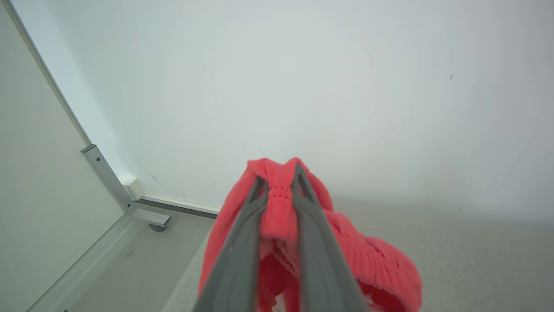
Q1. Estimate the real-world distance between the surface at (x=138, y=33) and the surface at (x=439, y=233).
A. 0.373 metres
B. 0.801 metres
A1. B

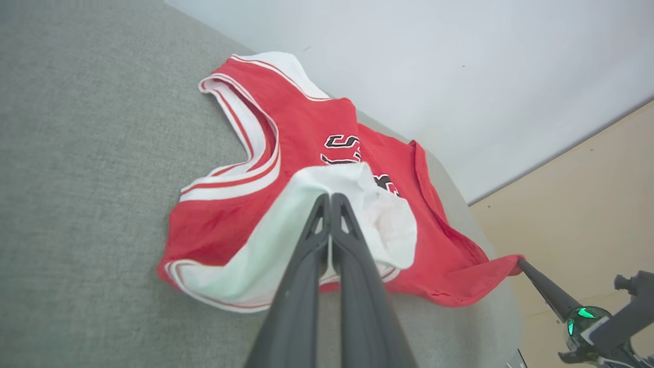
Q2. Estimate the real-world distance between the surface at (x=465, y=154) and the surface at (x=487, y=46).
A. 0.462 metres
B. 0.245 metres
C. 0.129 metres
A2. A

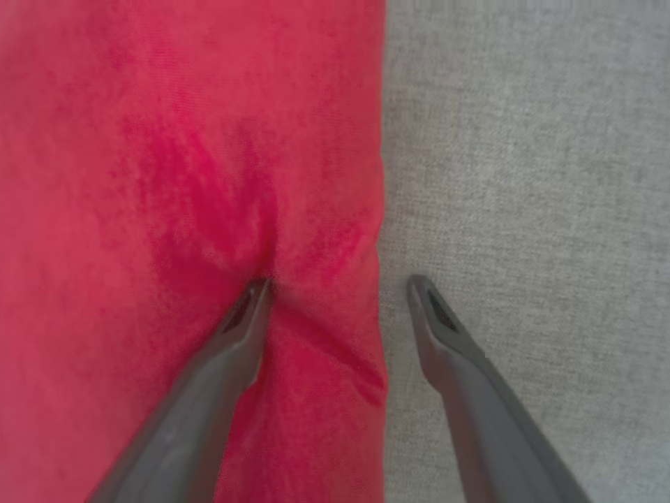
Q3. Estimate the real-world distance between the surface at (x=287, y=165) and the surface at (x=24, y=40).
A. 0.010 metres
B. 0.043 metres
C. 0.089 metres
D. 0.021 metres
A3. C

